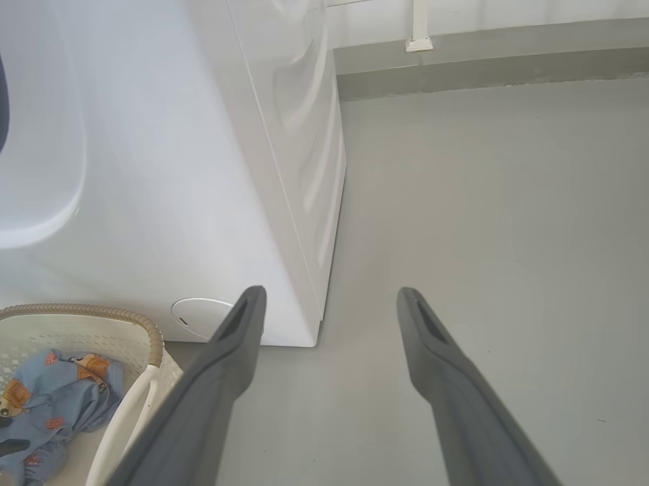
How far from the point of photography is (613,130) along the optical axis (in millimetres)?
680

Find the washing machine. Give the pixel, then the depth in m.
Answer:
(159, 169), 0.237 m

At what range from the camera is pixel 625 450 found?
0.299m

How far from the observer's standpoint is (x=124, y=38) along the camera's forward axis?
0.179 metres

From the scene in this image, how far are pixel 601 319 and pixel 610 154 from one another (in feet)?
1.316

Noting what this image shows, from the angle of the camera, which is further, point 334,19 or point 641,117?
point 334,19

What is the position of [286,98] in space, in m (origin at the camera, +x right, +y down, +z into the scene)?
(-0.035, -0.132, 0.314)

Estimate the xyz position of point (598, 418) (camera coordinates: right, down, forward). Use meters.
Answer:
(0.285, 0.181, 0.324)

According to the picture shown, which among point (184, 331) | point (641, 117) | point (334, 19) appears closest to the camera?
point (184, 331)

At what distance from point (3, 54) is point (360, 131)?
715 mm

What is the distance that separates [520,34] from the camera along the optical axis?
950 millimetres

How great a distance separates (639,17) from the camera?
93.5 centimetres

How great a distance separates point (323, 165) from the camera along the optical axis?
1.577 feet

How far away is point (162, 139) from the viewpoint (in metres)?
0.220

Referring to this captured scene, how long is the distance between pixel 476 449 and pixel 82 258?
385 millimetres

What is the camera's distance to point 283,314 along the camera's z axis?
36.0 cm

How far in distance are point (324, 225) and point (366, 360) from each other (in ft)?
0.643

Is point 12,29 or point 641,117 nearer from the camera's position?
point 12,29
